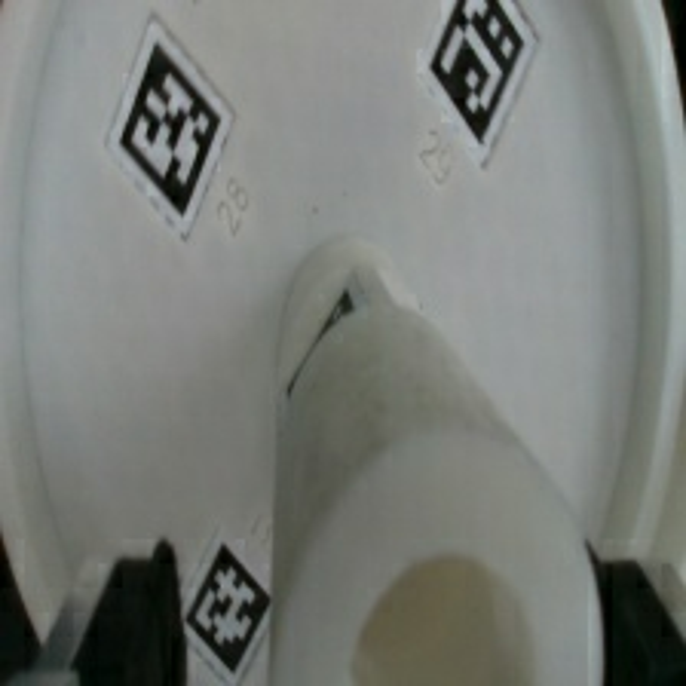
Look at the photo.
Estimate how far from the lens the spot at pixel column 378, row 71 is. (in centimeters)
13.7 centimeters or so.
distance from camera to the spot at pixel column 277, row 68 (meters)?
It's about 0.134 meters away.
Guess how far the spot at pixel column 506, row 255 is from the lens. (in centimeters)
Approximately 14.8 centimeters.
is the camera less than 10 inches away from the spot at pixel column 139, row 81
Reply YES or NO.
YES
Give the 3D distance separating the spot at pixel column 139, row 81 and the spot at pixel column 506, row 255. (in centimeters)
roughly 10.9 centimeters
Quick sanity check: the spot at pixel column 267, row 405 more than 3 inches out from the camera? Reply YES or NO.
YES
